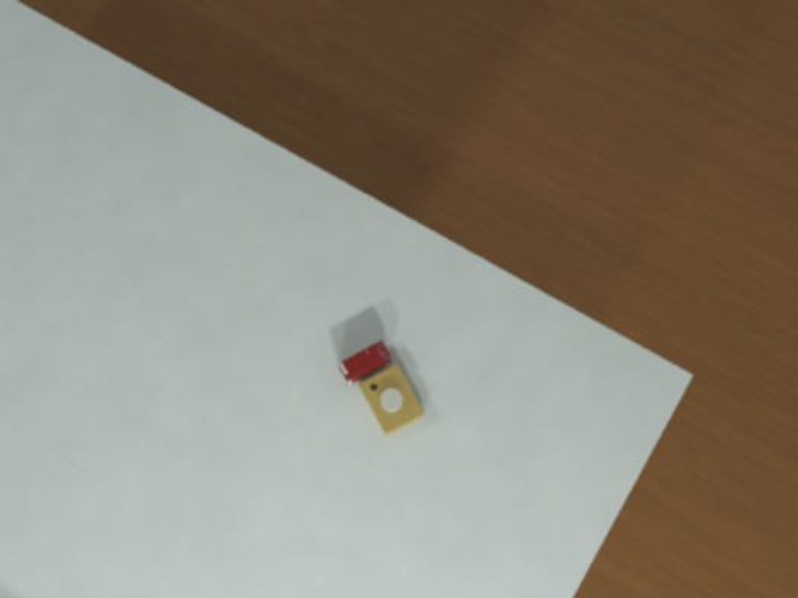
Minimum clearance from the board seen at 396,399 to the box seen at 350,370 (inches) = 0.3
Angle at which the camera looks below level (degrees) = 71
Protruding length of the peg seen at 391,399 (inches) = 0.4
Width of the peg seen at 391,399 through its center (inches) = 1.1
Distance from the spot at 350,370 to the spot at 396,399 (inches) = 2.6
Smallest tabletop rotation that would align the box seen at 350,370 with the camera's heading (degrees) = 60
